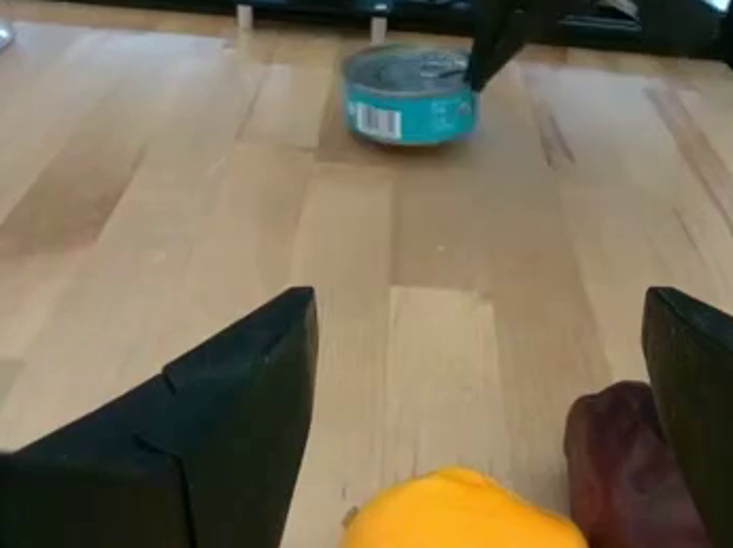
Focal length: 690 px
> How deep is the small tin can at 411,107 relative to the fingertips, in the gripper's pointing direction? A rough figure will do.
Still 0.31 metres.
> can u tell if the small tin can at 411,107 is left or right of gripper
I'm going with left.
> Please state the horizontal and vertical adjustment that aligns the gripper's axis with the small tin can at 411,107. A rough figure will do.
Shift 0.01 metres to the left and 0.03 metres down.
